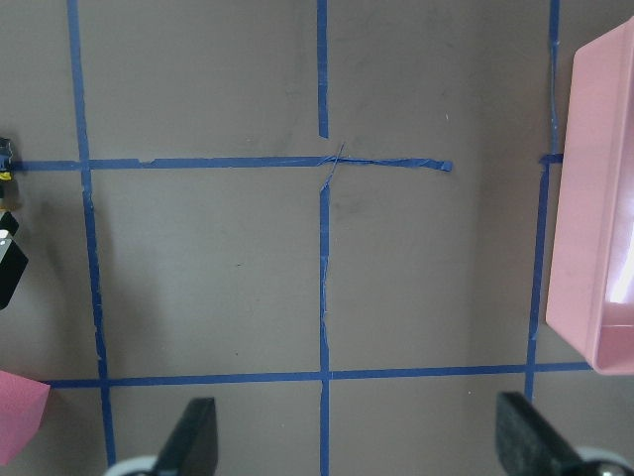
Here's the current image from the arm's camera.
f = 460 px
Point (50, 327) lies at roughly 492 mm from the camera.
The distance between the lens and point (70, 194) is 470 mm.
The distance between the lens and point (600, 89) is 420 mm.
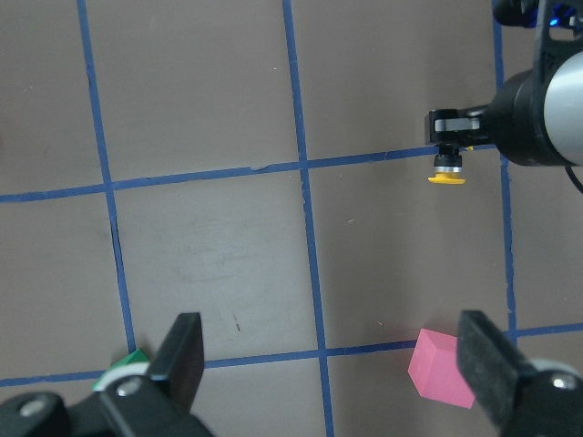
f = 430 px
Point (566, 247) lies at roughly 518 mm from the camera.
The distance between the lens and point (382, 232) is 518 mm.
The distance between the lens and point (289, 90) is 500 mm.
